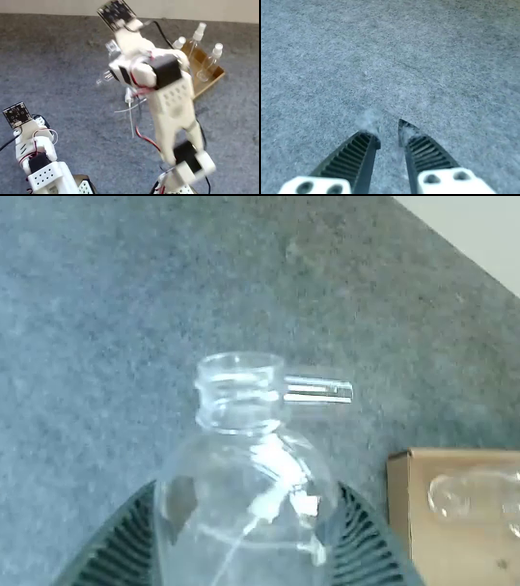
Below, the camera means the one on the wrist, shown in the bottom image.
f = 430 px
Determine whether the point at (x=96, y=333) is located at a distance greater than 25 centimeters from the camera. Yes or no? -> yes
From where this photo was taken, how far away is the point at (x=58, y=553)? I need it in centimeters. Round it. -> roughly 30 centimeters
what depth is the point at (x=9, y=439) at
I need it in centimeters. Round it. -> roughly 32 centimeters
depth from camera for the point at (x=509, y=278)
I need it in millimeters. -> roughly 405 millimeters
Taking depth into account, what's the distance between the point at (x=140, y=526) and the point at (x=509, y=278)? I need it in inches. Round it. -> roughly 17 inches
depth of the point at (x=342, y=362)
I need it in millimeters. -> roughly 372 millimeters
